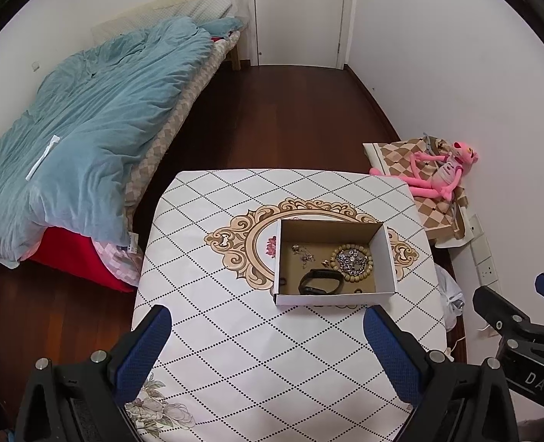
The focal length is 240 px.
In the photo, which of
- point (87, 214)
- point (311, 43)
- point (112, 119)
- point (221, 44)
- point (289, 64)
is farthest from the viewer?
point (289, 64)

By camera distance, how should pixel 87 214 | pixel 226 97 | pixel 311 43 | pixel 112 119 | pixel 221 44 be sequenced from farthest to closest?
pixel 311 43 > pixel 226 97 > pixel 221 44 > pixel 112 119 > pixel 87 214

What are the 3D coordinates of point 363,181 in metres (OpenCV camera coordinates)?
(0.211, -0.094, 0.513)

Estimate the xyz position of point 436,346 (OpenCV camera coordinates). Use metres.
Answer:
(0.304, 0.221, 0.305)

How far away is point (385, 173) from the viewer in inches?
33.34

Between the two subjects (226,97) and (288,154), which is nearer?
(288,154)

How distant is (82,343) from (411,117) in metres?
1.987

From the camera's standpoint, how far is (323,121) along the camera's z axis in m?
1.432

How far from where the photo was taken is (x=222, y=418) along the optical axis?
0.838 feet

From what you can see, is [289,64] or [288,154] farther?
[289,64]

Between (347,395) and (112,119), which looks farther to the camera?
(112,119)

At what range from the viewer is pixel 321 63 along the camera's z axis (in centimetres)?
200.3

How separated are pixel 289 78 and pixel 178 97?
1480mm

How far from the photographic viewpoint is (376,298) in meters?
0.319

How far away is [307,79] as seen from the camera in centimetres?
183.4

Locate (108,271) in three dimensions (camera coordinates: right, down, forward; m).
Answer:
(-0.438, 0.127, 0.507)

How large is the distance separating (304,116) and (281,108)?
18.1 centimetres

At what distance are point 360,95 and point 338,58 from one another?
640 millimetres

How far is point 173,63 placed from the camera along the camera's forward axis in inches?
28.31

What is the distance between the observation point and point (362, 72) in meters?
1.646

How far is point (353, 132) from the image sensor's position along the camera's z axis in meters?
1.375

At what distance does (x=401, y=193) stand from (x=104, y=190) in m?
0.658

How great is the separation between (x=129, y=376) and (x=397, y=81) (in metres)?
1.644
